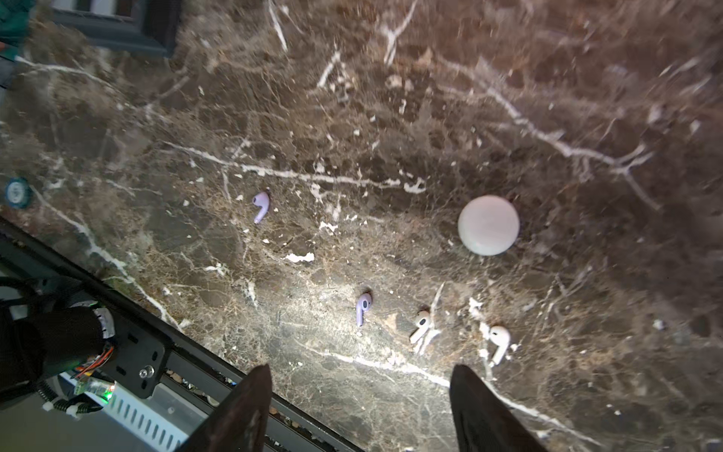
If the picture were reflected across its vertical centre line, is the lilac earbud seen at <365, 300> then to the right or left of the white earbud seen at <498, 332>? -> right
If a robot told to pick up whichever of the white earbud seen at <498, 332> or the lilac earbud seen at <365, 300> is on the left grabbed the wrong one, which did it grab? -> the white earbud
